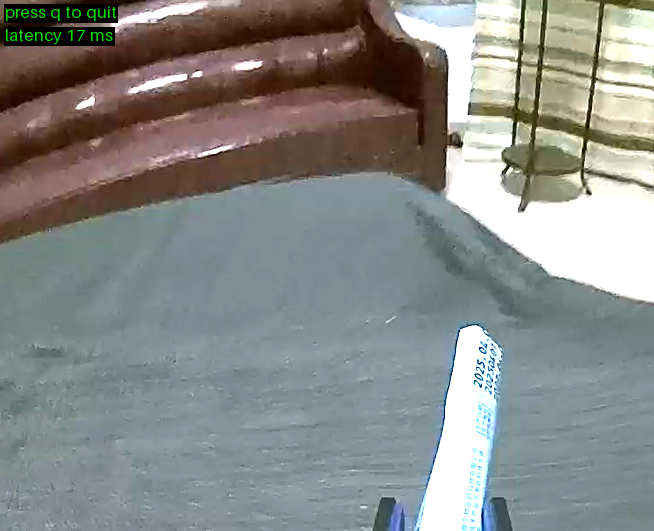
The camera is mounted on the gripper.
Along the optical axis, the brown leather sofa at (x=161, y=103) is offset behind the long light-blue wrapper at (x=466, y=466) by 1683 mm.
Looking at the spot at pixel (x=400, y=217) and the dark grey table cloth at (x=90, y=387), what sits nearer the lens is the dark grey table cloth at (x=90, y=387).
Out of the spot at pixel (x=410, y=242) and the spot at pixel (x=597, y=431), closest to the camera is the spot at pixel (x=597, y=431).
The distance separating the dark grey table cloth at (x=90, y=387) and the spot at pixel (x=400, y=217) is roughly 267 mm.
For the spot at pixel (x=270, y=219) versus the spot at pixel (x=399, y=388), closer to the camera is the spot at pixel (x=399, y=388).
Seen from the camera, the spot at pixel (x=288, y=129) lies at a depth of 1586 mm.
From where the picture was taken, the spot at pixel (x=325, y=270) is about 368 mm away.
